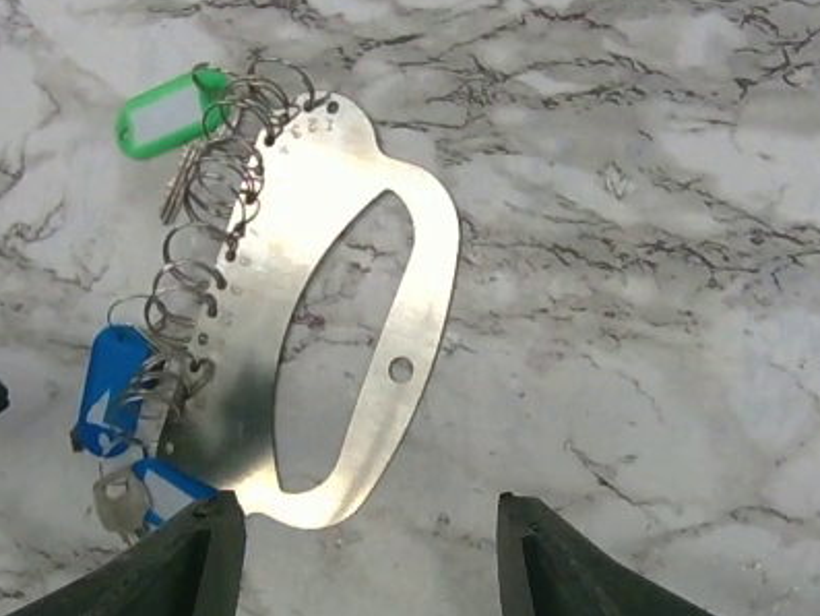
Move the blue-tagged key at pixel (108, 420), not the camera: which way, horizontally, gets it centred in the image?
right
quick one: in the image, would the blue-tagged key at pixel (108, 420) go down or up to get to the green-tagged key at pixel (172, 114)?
up
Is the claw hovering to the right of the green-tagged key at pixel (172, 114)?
Yes.
